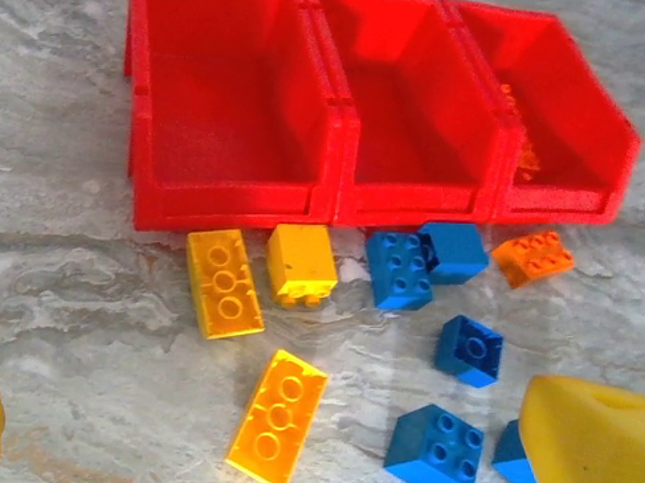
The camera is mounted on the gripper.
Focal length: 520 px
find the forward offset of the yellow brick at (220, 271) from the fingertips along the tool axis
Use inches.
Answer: about 7.3 in
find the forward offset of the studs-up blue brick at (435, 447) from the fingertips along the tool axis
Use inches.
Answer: about 4.5 in
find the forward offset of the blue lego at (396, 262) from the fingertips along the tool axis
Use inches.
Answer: about 8.7 in
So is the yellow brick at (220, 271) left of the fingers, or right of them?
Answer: left
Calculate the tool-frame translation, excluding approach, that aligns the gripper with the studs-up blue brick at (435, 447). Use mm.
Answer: right by 90 mm, then down by 146 mm
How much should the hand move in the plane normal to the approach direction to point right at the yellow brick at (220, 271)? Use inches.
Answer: left by 0.8 in, then down by 3.4 in
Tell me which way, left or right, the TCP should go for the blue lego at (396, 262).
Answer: right
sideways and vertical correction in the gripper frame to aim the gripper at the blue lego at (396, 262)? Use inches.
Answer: right by 3.5 in, then down by 4.0 in
